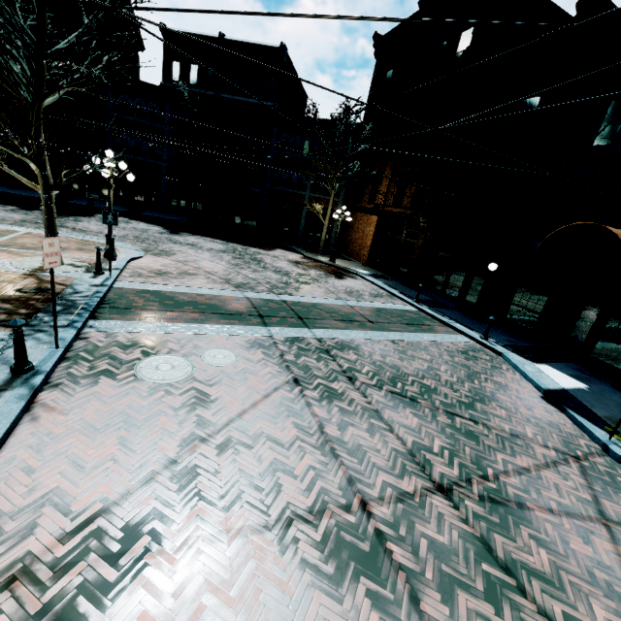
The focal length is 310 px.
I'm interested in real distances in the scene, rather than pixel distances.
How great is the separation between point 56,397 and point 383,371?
6377 millimetres

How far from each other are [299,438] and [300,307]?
652cm

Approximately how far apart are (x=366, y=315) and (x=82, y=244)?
1219 cm

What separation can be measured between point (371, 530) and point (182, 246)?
1648cm

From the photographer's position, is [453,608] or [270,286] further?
[270,286]

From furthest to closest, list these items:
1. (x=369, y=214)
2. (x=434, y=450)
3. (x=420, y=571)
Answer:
1. (x=369, y=214)
2. (x=434, y=450)
3. (x=420, y=571)

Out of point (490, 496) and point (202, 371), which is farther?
point (202, 371)

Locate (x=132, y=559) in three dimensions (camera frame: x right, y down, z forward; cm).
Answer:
(-169, 236, 294)

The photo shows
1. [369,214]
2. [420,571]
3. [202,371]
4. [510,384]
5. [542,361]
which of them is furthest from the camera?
[369,214]

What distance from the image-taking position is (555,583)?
353 centimetres

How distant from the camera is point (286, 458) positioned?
4.46 m

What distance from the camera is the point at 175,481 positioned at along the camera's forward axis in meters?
3.78

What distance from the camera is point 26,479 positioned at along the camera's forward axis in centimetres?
344

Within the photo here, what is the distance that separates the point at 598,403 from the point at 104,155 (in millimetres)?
33430

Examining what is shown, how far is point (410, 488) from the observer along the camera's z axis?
14.4ft

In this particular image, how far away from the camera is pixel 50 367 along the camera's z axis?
5.09 meters

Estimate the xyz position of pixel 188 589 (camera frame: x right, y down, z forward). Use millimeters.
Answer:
(-1102, 2525, 2811)

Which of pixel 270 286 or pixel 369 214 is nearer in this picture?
pixel 270 286

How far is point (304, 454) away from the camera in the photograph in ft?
15.1

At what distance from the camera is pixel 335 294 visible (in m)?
13.7

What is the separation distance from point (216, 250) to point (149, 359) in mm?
12668

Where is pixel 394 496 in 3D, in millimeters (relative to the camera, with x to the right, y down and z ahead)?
(1139, 2522, 4215)

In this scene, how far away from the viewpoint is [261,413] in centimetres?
526
